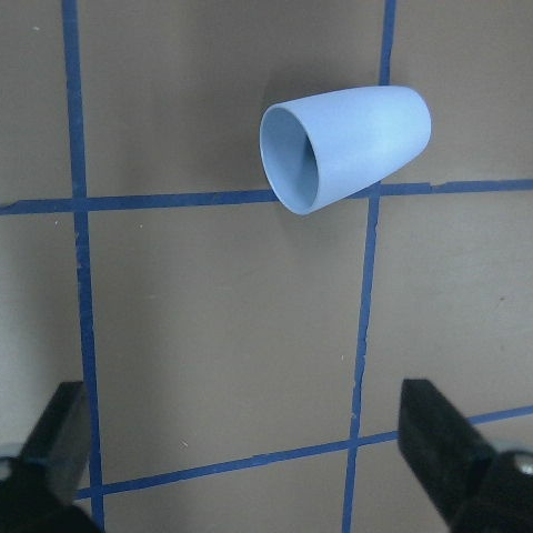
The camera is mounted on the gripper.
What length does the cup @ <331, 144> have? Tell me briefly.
Taking its longest dimension, the cup @ <331, 144> measures about 0.120m.

